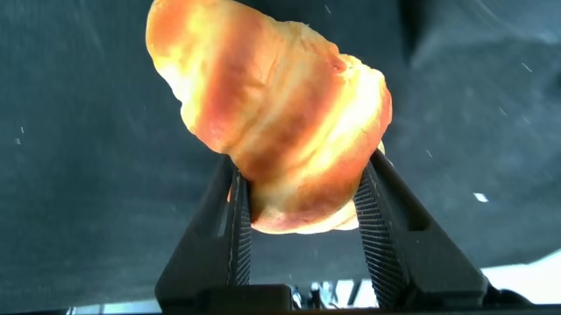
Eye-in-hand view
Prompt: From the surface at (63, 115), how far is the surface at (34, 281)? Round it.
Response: 6 inches

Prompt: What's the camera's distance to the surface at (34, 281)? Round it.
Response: 8 inches

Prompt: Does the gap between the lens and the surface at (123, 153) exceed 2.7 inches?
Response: Yes

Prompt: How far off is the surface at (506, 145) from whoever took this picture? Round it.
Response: 9 inches

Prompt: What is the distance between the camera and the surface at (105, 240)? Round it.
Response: 8 inches

